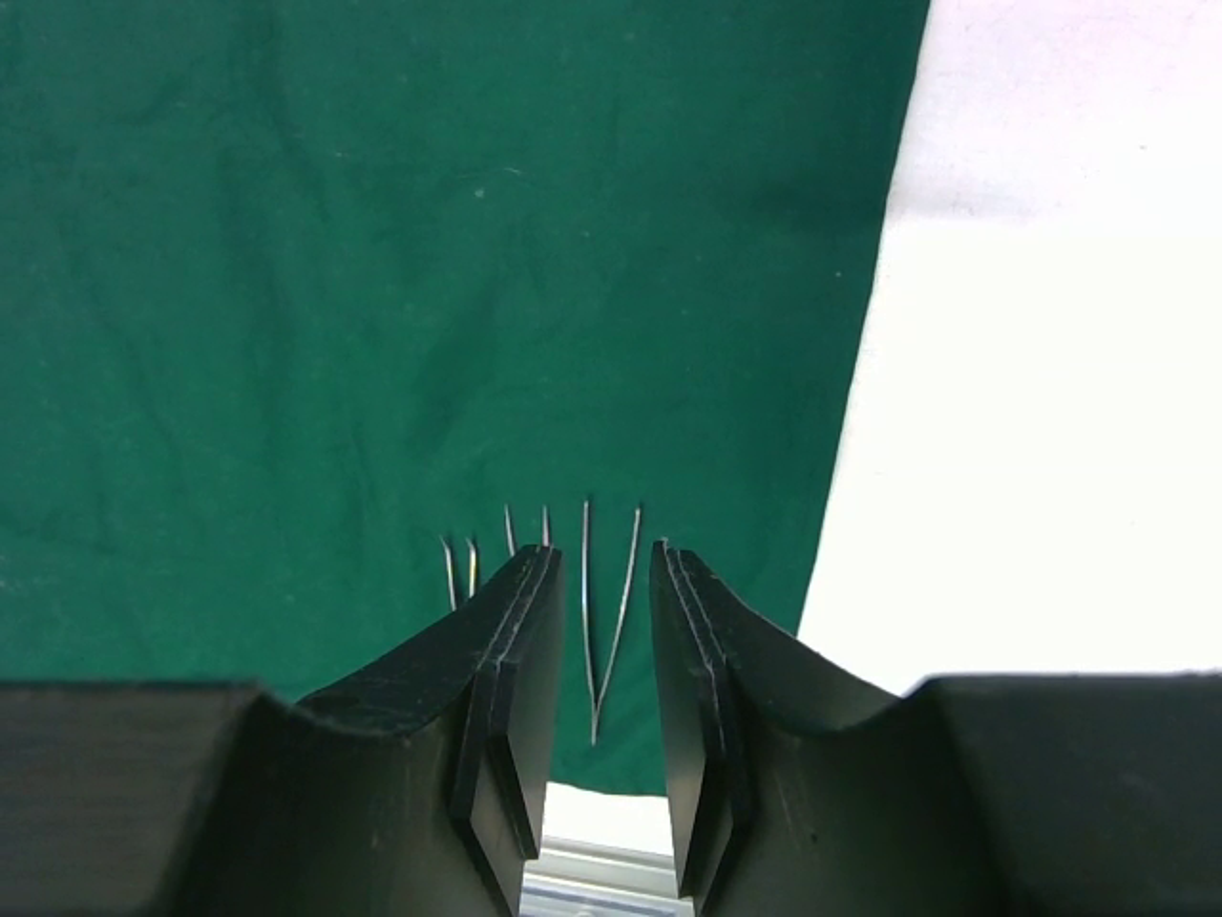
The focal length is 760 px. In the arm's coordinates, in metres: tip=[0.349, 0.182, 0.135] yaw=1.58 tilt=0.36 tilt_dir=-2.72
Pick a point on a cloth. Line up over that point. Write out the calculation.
Cloth: at (384, 251)
Going straight down, the gripper lands at: (652, 324)
Error right in the image ≈ -0.091 m
Error up in the image ≈ 0.021 m
Image right, in the arm's axes = (cos(yaw), sin(yaw)) = (cos(1.58), sin(1.58)) = (-0.009, 1.000)
Image up, in the arm's axes = (-sin(yaw), cos(yaw)) = (-1.000, -0.009)
Move = error right * image right + error up * image up = -0.091 * (-0.009, 1.000) + 0.021 * (-1.000, -0.009) = (-0.020, -0.091) m
Goal = tip + move = (0.349, 0.182) + (-0.020, -0.091) = (0.329, 0.091) m
Length of the move = sqrt((-0.020)^2 + (-0.091)^2) = 0.093 m
Lined up before moving (within 0.02 m)? 0.093 >= 0.02, so no
